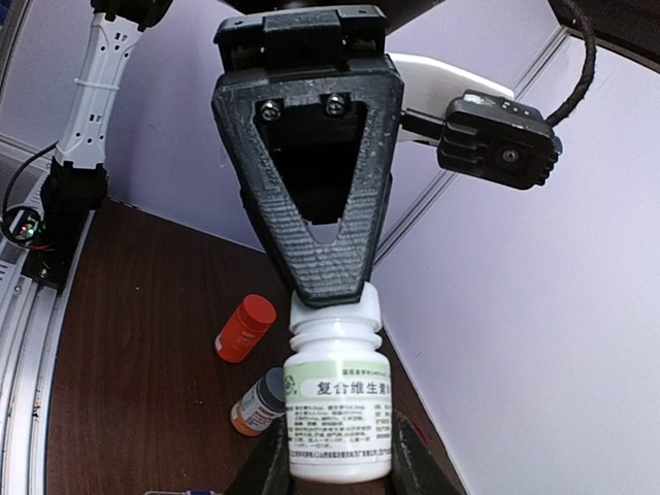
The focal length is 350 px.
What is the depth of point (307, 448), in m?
0.07
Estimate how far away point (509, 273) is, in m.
0.70
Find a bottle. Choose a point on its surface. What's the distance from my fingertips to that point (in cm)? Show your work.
Where the fingertips would meet: at (340, 432), depth ≈ 9.2 cm
Bottle: at (337, 382), depth ≈ 7.7 cm
Forward = object depth − fingertip depth = 7.7 − 9.2 = -1.5 cm
Right of the fingertips ≈ -0.1 cm
Down from the fingertips ≈ -2.3 cm
Distance = √(forward² + right² + down²) = √((-1.5)² + (-0.1)² + (-2.3)²) = 2.7 cm
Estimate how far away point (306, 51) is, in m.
0.11
